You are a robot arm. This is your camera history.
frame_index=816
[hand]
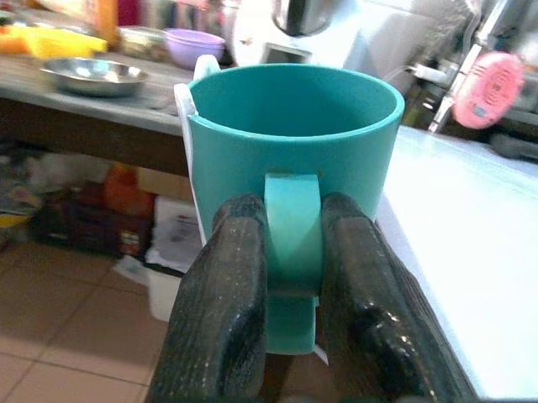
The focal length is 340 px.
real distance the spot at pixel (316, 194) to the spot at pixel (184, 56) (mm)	838
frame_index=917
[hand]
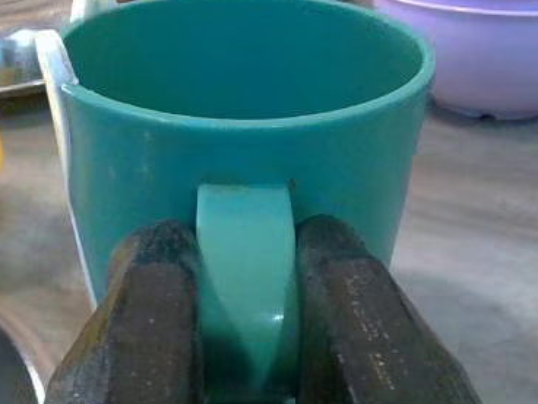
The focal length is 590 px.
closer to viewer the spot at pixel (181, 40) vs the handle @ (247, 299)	handle @ (247, 299)
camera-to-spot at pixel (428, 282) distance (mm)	192
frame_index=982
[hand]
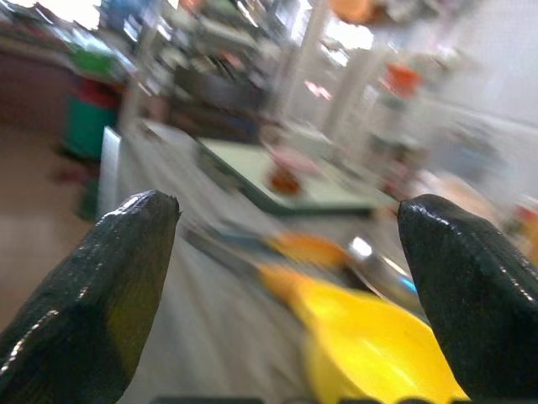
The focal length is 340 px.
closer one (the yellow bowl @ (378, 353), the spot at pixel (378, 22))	yellow bowl @ (378, 353)
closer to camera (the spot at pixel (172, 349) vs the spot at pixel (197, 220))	spot at pixel (172, 349)
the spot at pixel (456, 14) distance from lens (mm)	808
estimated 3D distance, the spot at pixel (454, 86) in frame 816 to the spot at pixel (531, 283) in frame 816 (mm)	585
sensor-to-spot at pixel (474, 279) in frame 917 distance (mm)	193
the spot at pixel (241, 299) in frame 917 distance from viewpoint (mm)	75
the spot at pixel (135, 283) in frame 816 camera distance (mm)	1156
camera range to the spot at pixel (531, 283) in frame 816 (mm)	289
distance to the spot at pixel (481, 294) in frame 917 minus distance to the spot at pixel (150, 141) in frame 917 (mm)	95
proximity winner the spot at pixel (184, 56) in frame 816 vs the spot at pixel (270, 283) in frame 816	spot at pixel (270, 283) in frame 816
